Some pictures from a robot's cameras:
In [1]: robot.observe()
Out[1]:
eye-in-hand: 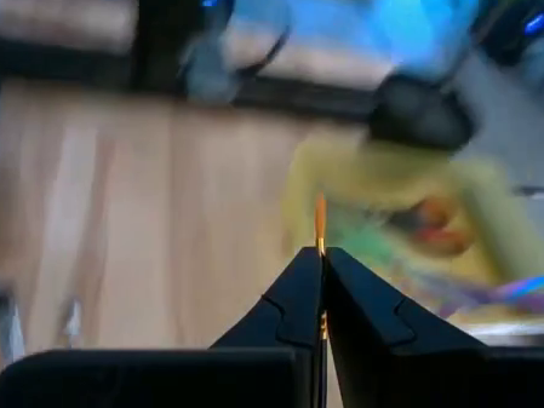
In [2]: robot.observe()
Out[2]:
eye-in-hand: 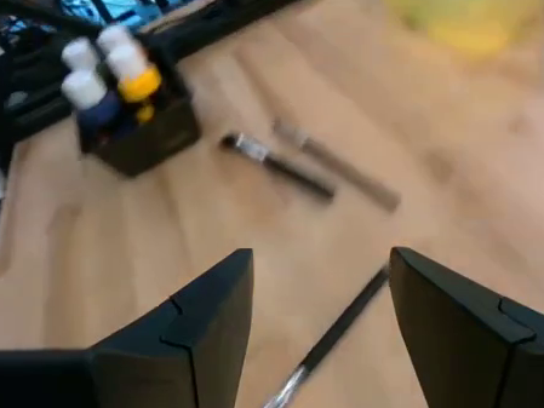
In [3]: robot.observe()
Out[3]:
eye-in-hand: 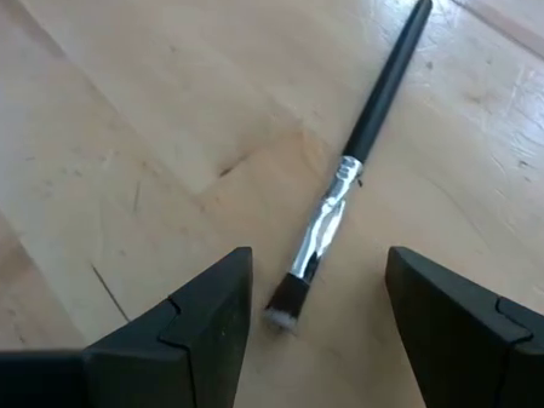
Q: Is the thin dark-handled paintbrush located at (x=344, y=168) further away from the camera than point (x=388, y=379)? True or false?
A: true
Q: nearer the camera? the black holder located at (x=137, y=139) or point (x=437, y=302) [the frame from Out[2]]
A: point (x=437, y=302)
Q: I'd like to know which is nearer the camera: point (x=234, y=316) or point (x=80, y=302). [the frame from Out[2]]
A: point (x=234, y=316)
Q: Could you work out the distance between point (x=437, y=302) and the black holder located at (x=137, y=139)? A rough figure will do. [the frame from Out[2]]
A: approx. 0.32 meters
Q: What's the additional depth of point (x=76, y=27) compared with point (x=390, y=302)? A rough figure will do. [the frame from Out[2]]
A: approx. 0.22 meters
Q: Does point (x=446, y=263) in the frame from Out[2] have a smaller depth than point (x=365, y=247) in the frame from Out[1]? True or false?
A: true
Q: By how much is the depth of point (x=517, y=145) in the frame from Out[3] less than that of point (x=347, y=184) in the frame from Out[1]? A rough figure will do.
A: 0.31 meters
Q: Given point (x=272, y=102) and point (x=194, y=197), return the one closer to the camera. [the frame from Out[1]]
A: point (x=194, y=197)
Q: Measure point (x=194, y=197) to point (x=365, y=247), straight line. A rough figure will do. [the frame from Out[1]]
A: approx. 0.16 meters
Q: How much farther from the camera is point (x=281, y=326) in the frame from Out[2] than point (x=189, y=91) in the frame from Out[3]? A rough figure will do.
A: 0.11 meters
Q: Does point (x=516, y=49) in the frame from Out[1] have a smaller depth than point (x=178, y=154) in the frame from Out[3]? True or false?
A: false
